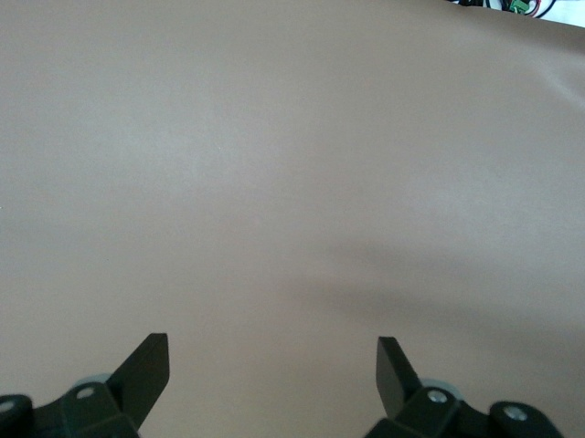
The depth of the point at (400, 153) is 60.0 cm.
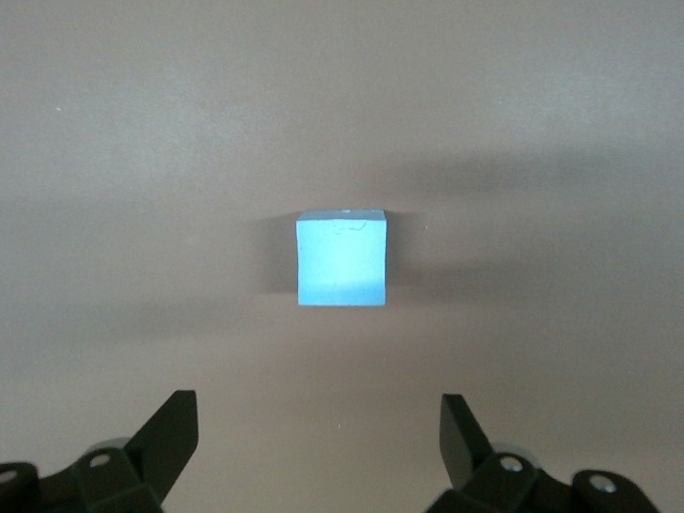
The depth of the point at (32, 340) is 35.5 cm.
